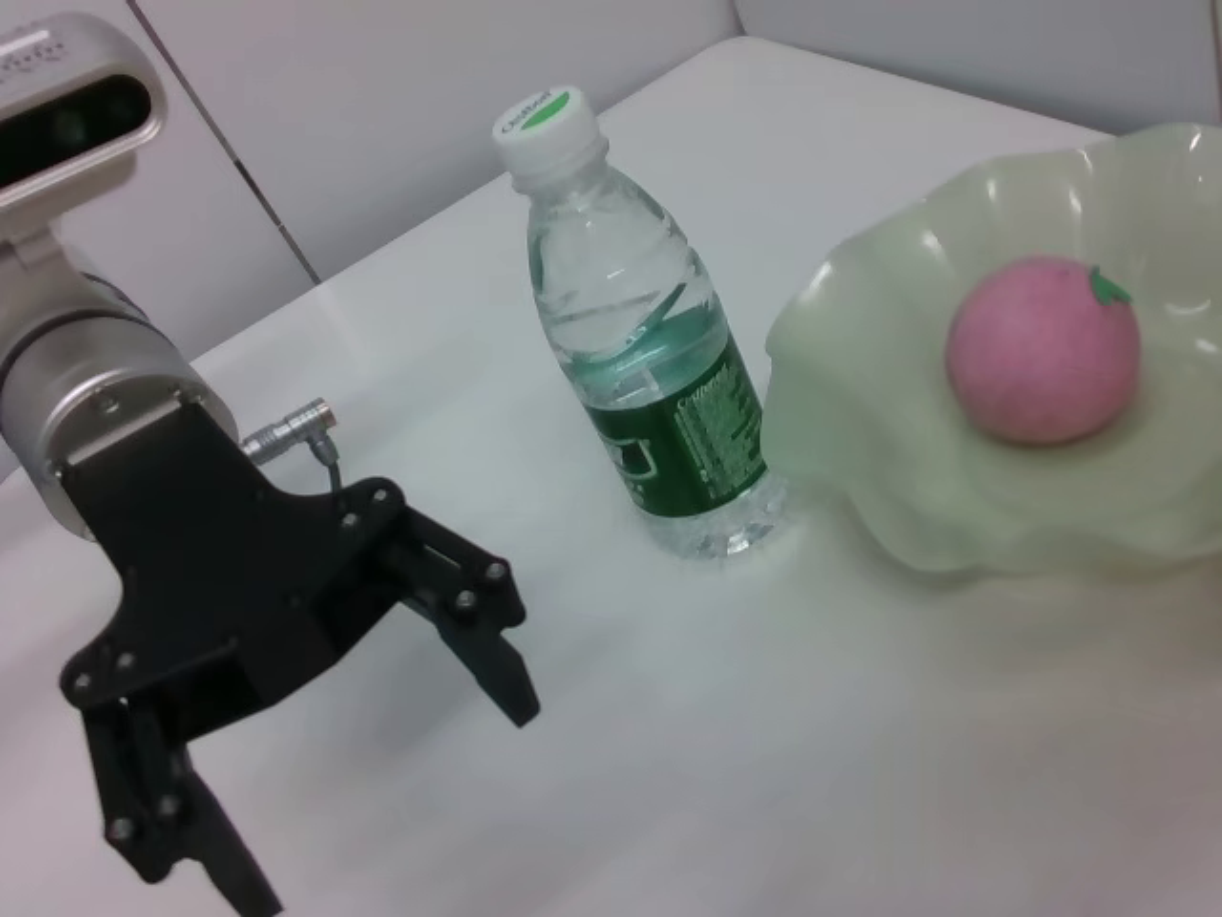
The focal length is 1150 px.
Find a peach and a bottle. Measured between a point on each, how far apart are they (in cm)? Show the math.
Peach: at (1045, 354), depth ≈ 38.0 cm
Bottle: at (652, 383), depth ≈ 38.3 cm
Offset in the image plane ≈ 12.9 cm
Depth offset = 38.3 - 38.0 = 0.3 cm
Distance = √(offset in the image plane² + depth offset²) = √(12.9² + 0.3²) = 12.9 cm
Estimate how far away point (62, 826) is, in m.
0.473
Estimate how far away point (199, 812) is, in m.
0.238
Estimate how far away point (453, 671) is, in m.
0.450
